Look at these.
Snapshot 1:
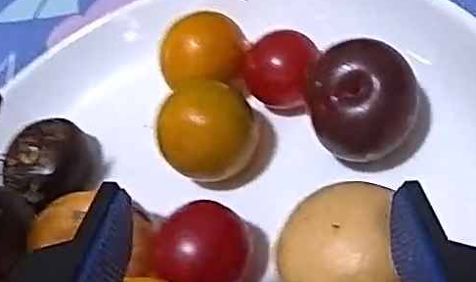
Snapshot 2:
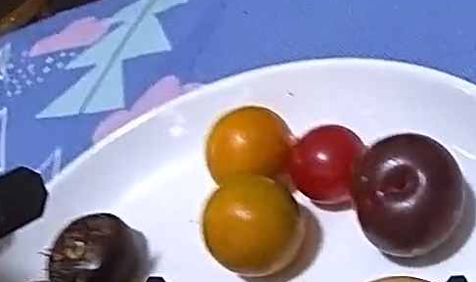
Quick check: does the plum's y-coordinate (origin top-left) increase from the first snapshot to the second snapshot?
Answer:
Yes.
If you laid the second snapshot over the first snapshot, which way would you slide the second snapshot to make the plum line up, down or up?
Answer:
Up.
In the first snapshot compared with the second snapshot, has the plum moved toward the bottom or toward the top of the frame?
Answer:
Toward the top.
